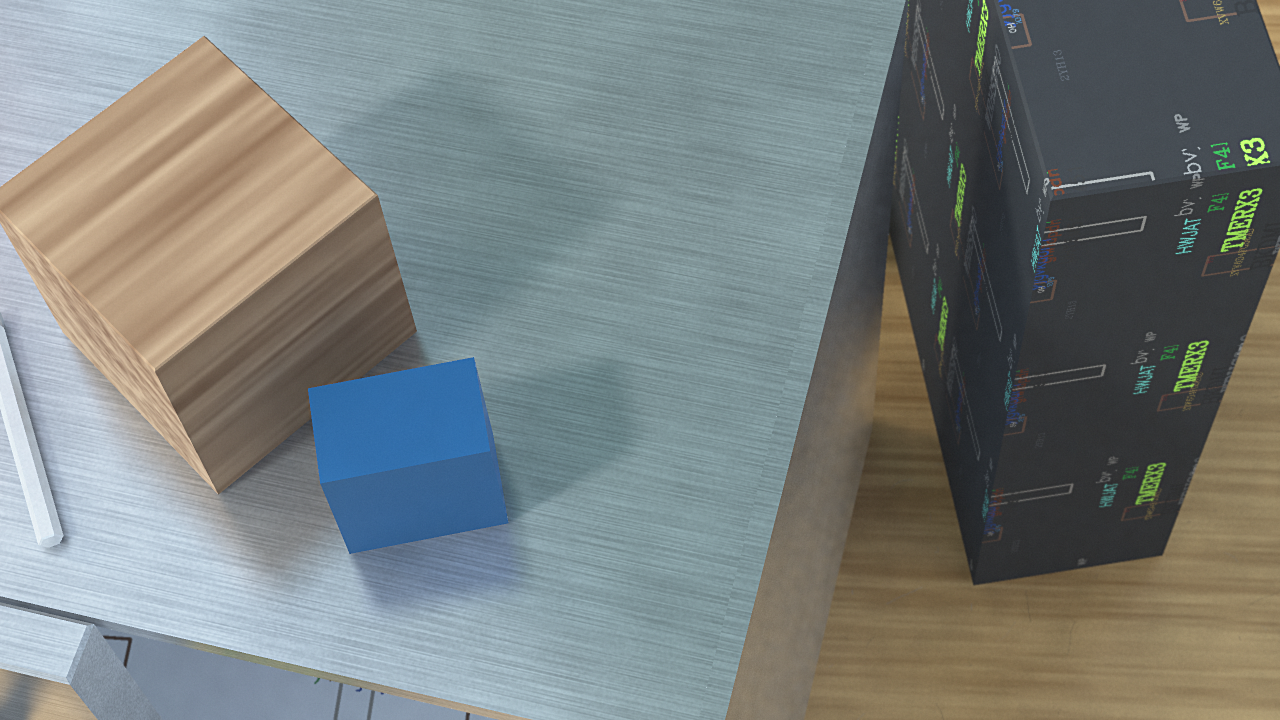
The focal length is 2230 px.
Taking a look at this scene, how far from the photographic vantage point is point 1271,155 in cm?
52.1

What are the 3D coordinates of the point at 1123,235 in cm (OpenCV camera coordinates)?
(11.7, -3.0, 53.8)

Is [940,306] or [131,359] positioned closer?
[131,359]

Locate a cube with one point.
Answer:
[209, 259]

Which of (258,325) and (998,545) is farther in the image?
(998,545)

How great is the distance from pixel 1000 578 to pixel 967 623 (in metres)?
0.018

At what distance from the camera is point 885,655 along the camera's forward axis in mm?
712

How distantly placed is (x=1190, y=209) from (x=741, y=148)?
109 millimetres

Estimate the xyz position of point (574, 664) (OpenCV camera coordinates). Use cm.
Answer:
(-1.4, 6.3, 46.2)

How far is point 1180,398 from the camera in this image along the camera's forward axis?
0.622 m

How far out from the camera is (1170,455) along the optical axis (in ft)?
2.148

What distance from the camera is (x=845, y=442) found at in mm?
638

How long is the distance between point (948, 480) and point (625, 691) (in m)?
0.301

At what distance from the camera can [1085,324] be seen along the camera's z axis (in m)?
0.575

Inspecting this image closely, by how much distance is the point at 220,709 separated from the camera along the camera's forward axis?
0.671 metres

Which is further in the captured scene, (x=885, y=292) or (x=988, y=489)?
(x=885, y=292)

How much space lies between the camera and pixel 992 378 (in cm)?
62.9

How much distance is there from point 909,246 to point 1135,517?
12.0 cm
